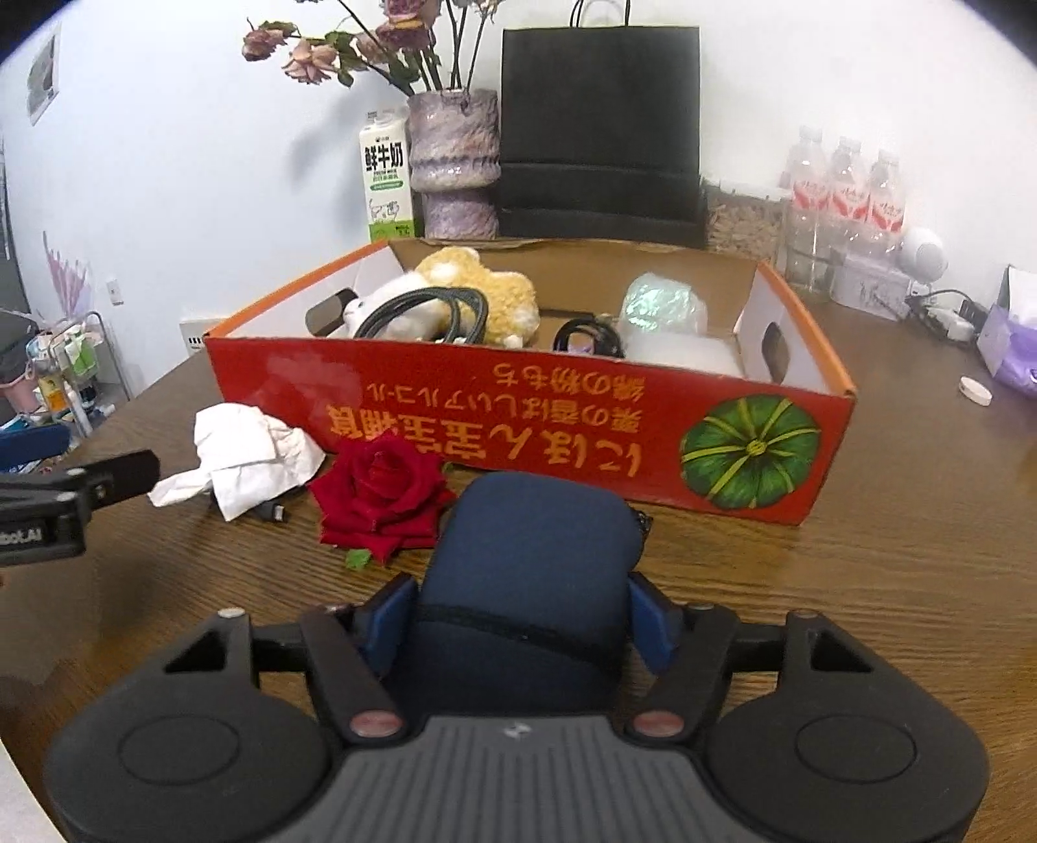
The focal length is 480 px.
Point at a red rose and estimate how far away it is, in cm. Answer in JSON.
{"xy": [380, 497], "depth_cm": 18.6}
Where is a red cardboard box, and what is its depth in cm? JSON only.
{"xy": [519, 415], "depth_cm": 20.2}
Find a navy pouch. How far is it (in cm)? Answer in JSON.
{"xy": [532, 571], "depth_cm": 12.5}
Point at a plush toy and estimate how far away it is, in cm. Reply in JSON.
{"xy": [510, 303], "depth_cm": 31.6}
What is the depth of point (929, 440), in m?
0.253
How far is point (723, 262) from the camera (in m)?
0.331
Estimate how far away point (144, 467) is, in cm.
15.4
